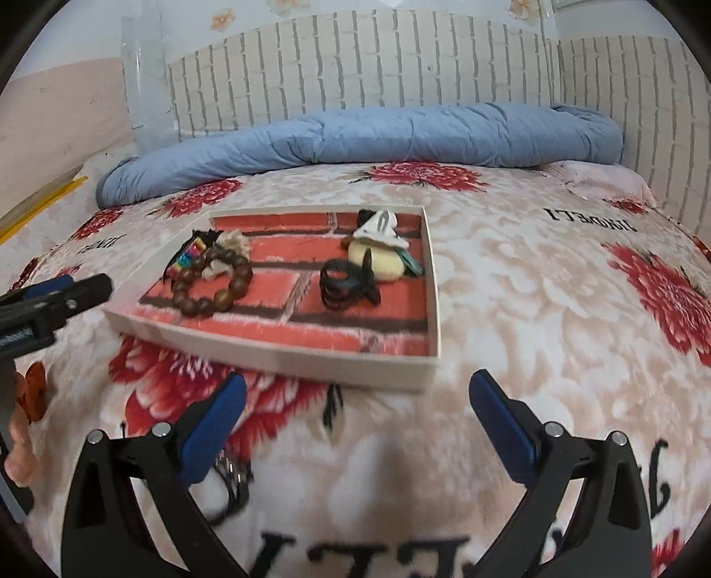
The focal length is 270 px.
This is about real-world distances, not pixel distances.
Operator: Length of the straight line joining point 276,409 and point 384,73? Tell me briefly.
Robot: The distance separating point 276,409 and point 384,73 is roughly 46.4 in.
Operator: Length of the straight line joining point 302,274 and point 332,414? Tell me briefly.
Robot: The distance separating point 302,274 and point 332,414 is roughly 6.2 in.
Operator: Length of the straight line joining point 333,65 and point 368,286? Tell me briefly.
Robot: The distance separating point 333,65 and point 368,286 is roughly 43.1 in.
Operator: Is point 368,286 less than 10 in out from the lens? Return a boolean.
Robot: true
Operator: Along the viewing direction, how far away is point 276,409? Use a full sentence.
Robot: Relative to the camera, point 276,409 sits at a depth of 6.5 in.
Operator: What is the distance between the camera and point 423,289? Tell me briefly.
Robot: Judging by eye, point 423,289 is 9.7 in from the camera.
